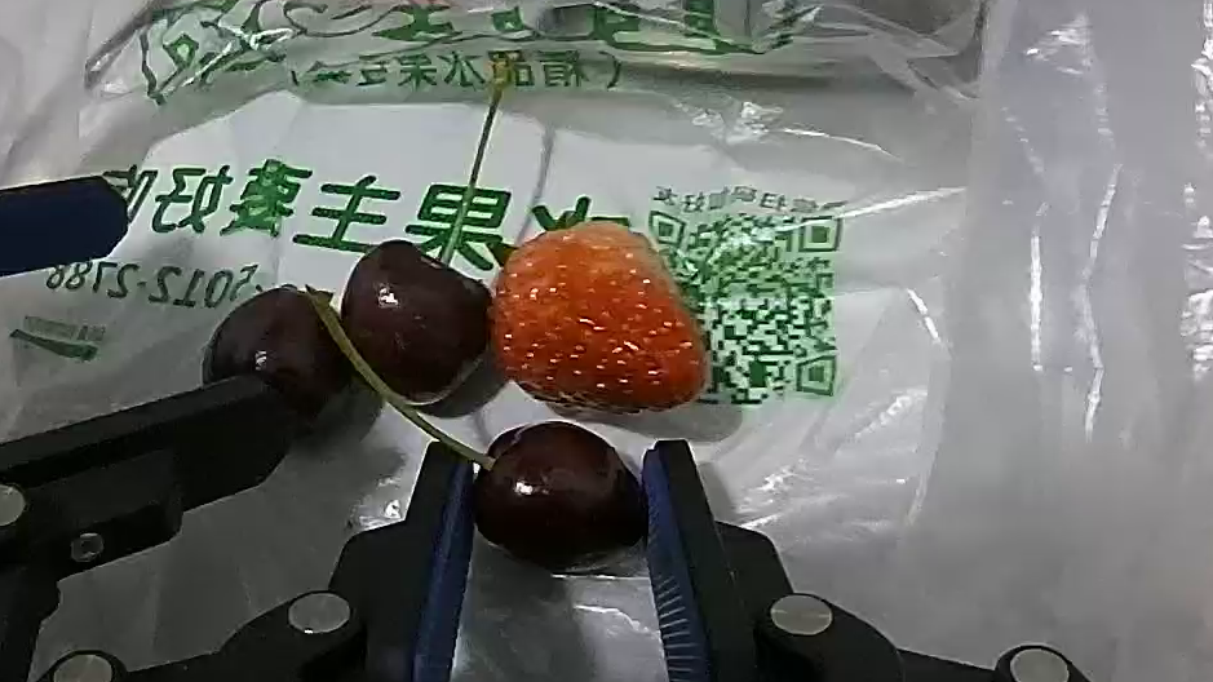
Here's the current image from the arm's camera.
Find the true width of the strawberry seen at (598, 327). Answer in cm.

3.2 centimetres

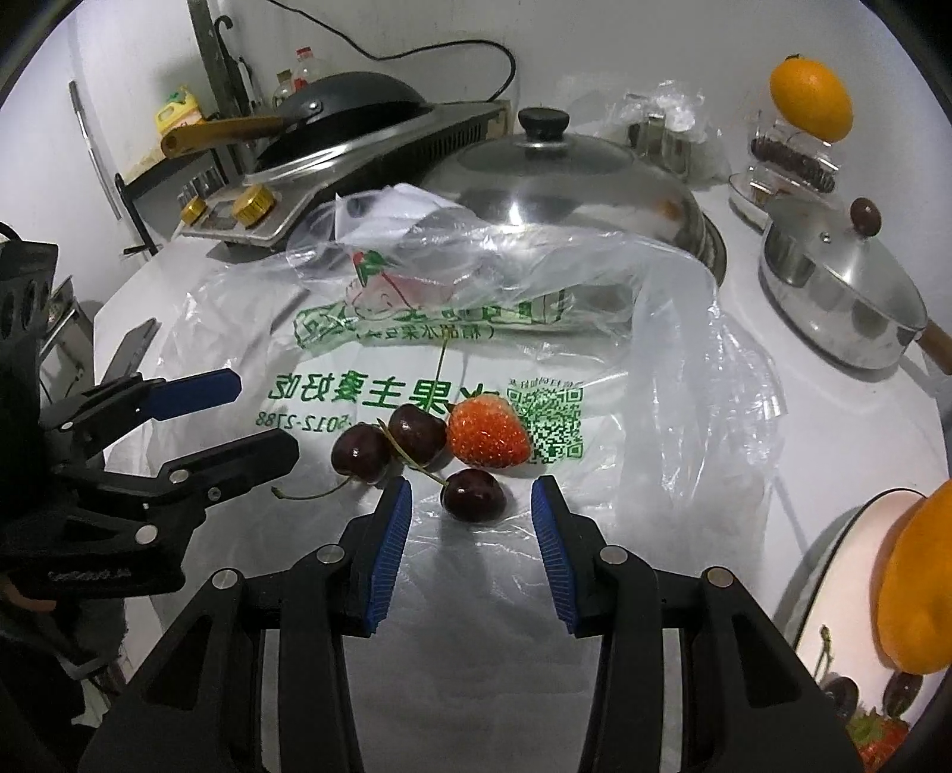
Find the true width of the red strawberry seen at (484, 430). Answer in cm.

3.2 centimetres

